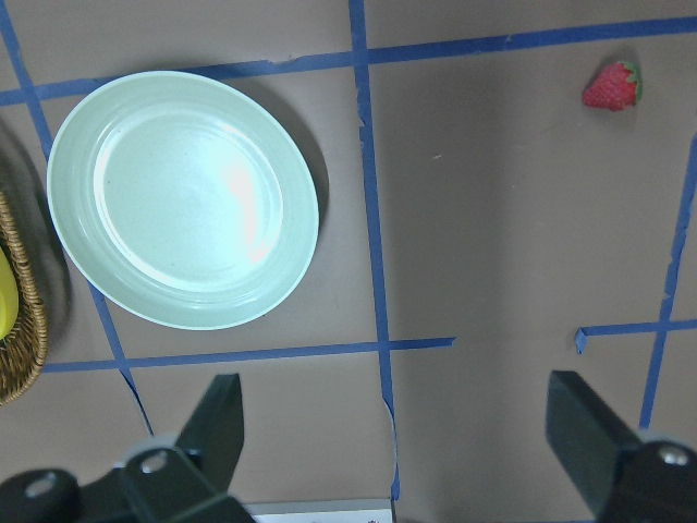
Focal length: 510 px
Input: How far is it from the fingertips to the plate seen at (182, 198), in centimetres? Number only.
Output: 28.0
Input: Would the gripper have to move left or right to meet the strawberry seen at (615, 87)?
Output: right
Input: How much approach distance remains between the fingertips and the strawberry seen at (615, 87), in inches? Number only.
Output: 7.7
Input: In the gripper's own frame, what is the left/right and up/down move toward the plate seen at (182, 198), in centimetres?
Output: 14.9 left; 3.7 up
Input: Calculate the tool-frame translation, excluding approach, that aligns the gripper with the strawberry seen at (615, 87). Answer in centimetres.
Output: 15.0 right; 11.2 up
